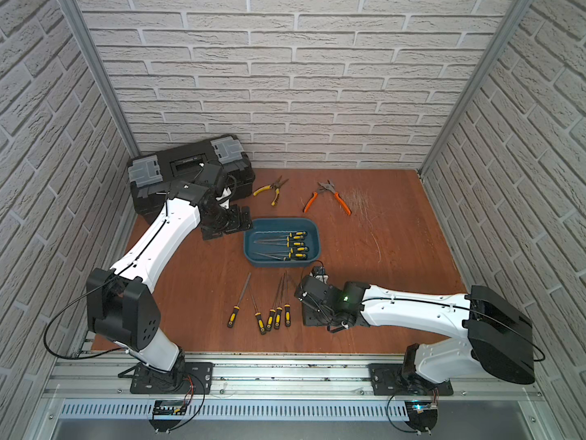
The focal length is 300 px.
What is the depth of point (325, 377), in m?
0.77
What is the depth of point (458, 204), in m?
1.05
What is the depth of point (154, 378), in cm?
69.0
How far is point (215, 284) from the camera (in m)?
0.92
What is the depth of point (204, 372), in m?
0.76
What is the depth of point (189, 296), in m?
0.90
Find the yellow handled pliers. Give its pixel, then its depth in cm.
(277, 184), 117.3 cm
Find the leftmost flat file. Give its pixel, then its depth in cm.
(232, 320), 83.8 cm
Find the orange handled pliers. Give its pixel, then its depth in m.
(323, 187), 1.163 m
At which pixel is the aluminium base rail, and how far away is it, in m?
(271, 389), 0.750 m
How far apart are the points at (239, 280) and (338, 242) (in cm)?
36.0
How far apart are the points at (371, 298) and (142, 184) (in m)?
0.74
